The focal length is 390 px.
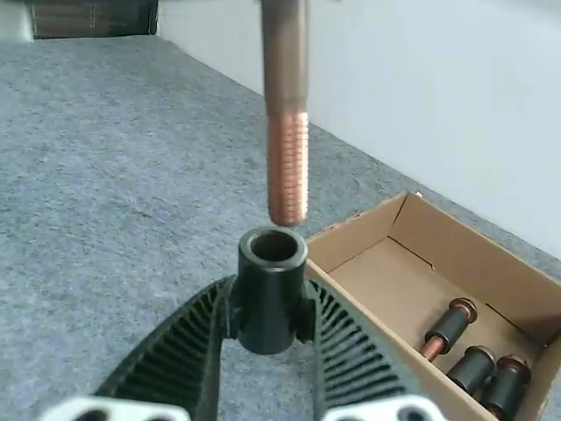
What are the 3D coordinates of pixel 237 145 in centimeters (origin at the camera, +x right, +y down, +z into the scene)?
(-6.2, -7.6, 45.7)

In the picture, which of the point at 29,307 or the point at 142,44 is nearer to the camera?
the point at 29,307

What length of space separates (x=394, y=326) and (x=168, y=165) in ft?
0.84

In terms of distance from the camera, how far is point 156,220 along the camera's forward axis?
0.32 metres

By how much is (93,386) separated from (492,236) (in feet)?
1.29

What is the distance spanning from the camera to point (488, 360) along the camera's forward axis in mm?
256

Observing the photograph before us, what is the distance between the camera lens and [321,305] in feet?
0.36

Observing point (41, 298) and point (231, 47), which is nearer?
point (41, 298)

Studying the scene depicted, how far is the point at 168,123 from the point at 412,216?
29.3cm

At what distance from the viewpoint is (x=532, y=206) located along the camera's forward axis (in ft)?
1.38

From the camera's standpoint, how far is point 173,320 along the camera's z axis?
3.90 inches

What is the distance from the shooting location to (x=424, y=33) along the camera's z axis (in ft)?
1.43

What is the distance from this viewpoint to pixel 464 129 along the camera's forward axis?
0.44 m

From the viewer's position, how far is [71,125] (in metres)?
0.41

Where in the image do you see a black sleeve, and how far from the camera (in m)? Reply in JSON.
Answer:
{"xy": [273, 291], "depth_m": 0.107}

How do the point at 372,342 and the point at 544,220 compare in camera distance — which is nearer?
the point at 372,342

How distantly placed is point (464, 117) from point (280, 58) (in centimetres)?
41.7

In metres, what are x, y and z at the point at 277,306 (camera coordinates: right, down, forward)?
(-0.004, 0.027, 0.110)
